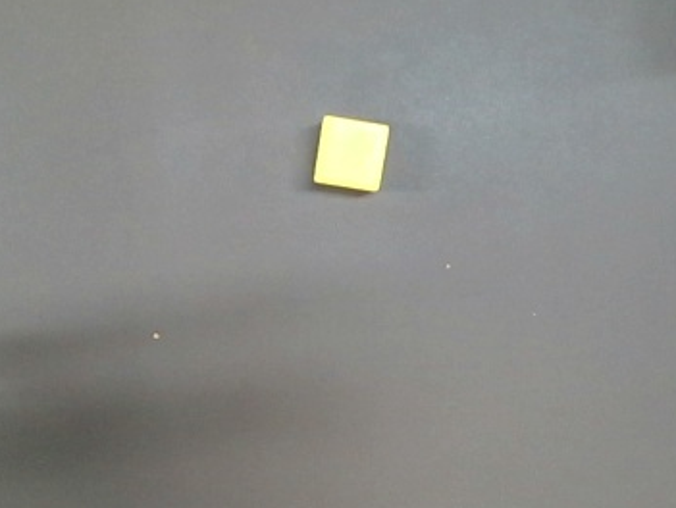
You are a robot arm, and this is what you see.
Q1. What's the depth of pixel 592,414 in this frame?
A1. around 61.8 centimeters

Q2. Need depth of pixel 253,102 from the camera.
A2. around 59.4 centimeters

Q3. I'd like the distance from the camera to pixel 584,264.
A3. around 60.6 centimeters

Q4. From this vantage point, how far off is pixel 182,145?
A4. around 59.7 centimeters

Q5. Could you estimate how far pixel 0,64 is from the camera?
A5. around 59.0 centimeters

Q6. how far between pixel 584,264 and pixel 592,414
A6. around 12.7 centimeters

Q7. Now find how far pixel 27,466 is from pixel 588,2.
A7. around 59.4 centimeters

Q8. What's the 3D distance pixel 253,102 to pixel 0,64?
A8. around 20.1 centimeters

